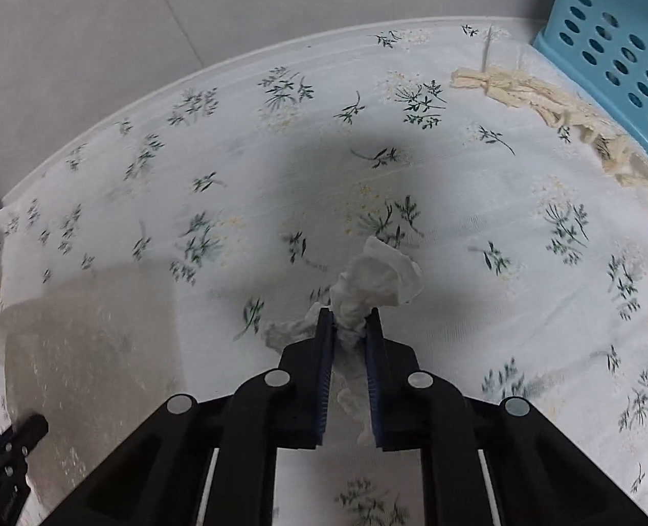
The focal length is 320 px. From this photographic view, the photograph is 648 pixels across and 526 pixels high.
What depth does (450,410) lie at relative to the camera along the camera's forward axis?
59 millimetres

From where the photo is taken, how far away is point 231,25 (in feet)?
0.633

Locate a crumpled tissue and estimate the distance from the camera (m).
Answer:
(374, 281), 0.123 m

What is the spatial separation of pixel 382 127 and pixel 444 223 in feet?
0.248

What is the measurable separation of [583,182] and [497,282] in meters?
0.103

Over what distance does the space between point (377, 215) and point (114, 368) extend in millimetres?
210

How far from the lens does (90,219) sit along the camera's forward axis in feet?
0.713

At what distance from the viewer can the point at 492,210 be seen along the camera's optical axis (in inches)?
6.45

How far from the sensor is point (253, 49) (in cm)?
22.2

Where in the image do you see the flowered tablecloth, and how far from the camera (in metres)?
(522, 194), 0.162 metres

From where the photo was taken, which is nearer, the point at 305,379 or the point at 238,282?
the point at 305,379

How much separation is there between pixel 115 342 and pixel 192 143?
158mm

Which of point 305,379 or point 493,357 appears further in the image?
point 493,357

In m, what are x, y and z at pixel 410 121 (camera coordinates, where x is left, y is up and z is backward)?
(-0.056, 0.092, -0.186)

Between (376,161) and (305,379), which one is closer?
(305,379)

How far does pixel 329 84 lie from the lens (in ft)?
0.667

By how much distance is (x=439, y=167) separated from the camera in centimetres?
17.5

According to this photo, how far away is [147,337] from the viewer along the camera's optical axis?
0.599ft

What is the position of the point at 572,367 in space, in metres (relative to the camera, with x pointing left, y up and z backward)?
(-0.142, -0.065, -0.134)
